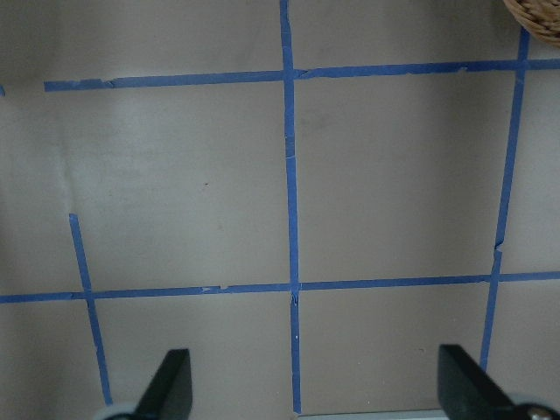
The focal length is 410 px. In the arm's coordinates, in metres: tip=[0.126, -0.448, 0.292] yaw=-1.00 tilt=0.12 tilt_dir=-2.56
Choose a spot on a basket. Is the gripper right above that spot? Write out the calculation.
Basket: at (537, 15)
Where the gripper would land: (292, 200)
Gap right in the image ≈ 0.202 m
Gap up in the image ≈ 0.166 m
Image right, in the arm's axes = (cos(yaw), sin(yaw)) = (cos(-1.00), sin(-1.00)) = (0.540, -0.841)
Image up, in the arm's axes = (-sin(yaw), cos(yaw)) = (0.841, 0.540)
Move = gap right · image right + gap up · image up = 0.202 · (0.540, -0.841) + 0.166 · (0.841, 0.540) = (0.249, -0.080) m
Goal = tip + move = (0.126, -0.448) + (0.249, -0.080) = (0.375, -0.528) m
Distance to move = √(0.249² + (-0.080)²) = 0.262 m
Lined up (within 0.02 m)? 0.262 ≥ 0.02, so no
